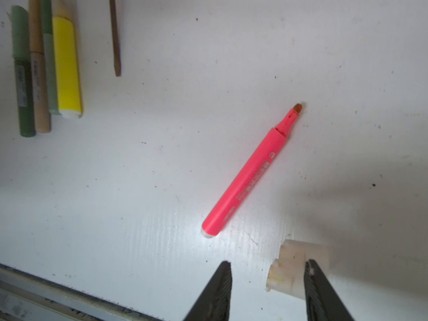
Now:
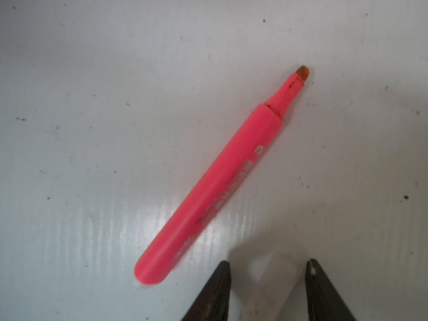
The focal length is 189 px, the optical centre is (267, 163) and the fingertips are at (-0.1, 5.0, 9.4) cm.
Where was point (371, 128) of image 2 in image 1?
[346, 138]
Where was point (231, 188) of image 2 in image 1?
[256, 178]
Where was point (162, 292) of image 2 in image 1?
[215, 244]
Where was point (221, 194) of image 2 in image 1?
[250, 182]
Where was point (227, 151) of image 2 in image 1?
[253, 157]
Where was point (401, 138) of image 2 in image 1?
[368, 145]
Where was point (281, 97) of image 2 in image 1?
[284, 123]
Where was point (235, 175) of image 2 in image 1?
[257, 170]
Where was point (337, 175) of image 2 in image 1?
[324, 170]
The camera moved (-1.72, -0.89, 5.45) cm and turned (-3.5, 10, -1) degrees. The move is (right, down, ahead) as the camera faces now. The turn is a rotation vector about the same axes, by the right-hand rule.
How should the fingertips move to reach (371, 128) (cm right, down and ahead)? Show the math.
Match in image 1: (346, 138)
Lens distortion: small
Corrected for the turn = (346, 138) rotated by (3.5, -10, 1) degrees = (311, 129)
Disparity in x = 311 - 371 = -60 px
Pixels from centre = 311 - 267 = 44 px
Depth = (focal length * move right - pixels from centre * move ahead) / disparity = (189 * (-1.72) - 44 * 5.45) / (-60) = (-325.08 - 239.8) / (-60) = -564.88 / (-60) = 9.4 cm
Right of the camera: about 5.1 cm
Down from the camera: about -1.6 cm
From the fingertips = (right, down, depth) - fingertips = (5.1, -1.6, 9.4) - (-0.1, 5.0, 9.4) = (5.2, -6.6, 0.0) cm
Between the fingers? no
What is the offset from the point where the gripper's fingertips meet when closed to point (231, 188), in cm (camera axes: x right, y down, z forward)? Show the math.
Match in image 1: (256, 178)
Lens distortion: small
Corrected for the turn = (256, 178) rotated by (3.5, -10, 1) degrees = (222, 166)
Disparity in y = 166 - 188 = -22 px
Pixels from centre = 166 - 163 = 3 px
Depth = (focal length * move down - pixels from centre * move ahead) / disparity = (189 * (-0.89) - 3 * 5.45) / (-22) = (-168.21 - 16.35) / (-22) = -184.56 / (-22) = 8.4 cm
Right of the camera = (x - centre x) * depth / focal length = (231 - 267) * 8.4 / 189 = -1.6 cm
Down from the camera = (y - centre y) * depth / focal length = (188 - 163) * 8.4 / 189 = 1.1 cm
From the fingertips = (right, down, depth) - fingertips = (-1.6, 1.1, 8.4) - (-0.1, 5.0, 9.4) = (-1.5, -3.9, -1.0) cm
Between the fingers? no
